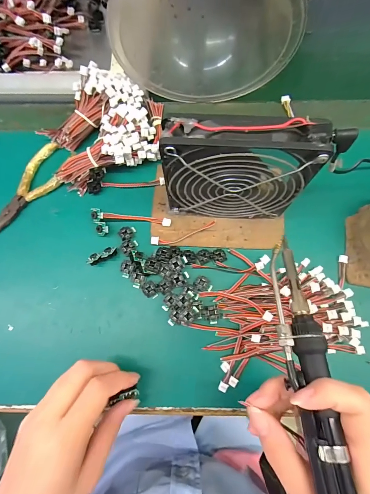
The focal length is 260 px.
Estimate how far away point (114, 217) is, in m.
0.280
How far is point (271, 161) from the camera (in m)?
0.217
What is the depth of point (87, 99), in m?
0.280
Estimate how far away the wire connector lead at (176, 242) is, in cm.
28.4
